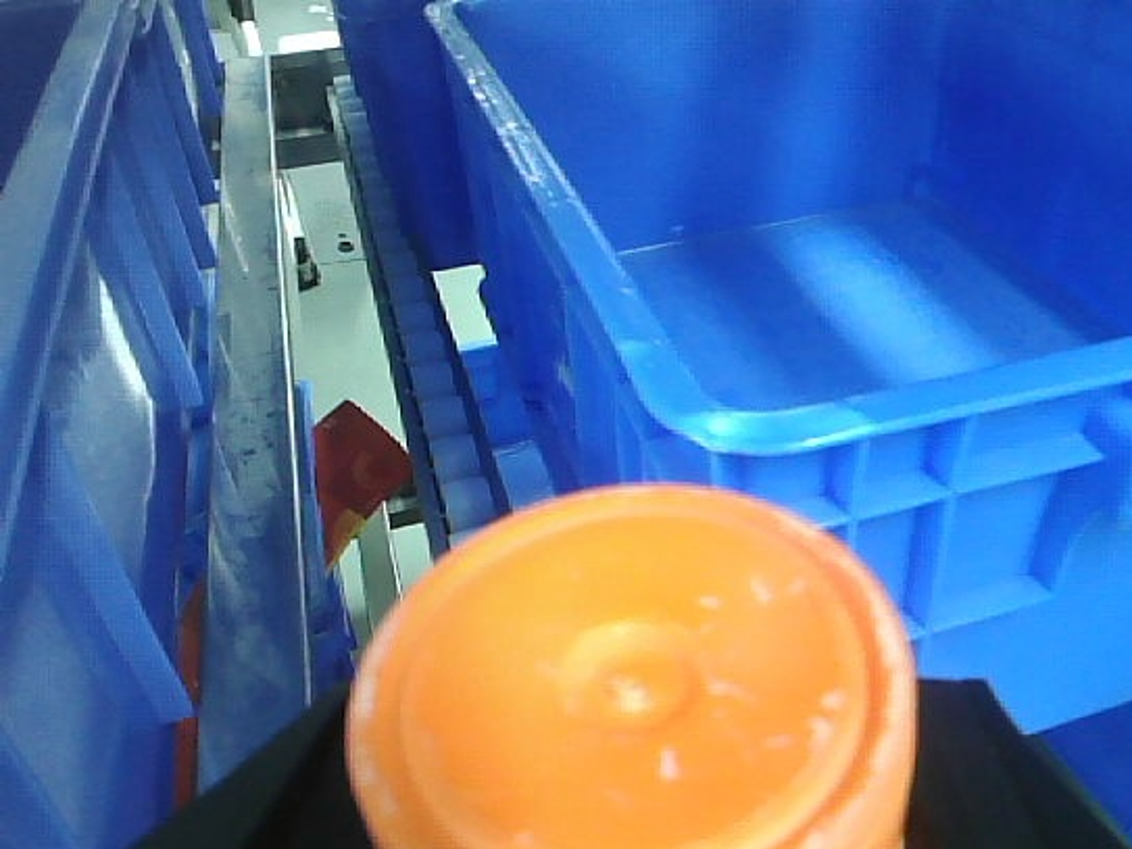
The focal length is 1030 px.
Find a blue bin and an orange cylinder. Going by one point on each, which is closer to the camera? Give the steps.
Blue bin: pixel (834, 418), depth ~ 22.3 cm
Orange cylinder: pixel (630, 712), depth ~ 8.4 cm
Comparison: 8.4 < 22.3
Answer: orange cylinder
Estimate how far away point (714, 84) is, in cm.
60.1
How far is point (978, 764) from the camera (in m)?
0.090
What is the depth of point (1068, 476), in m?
0.260
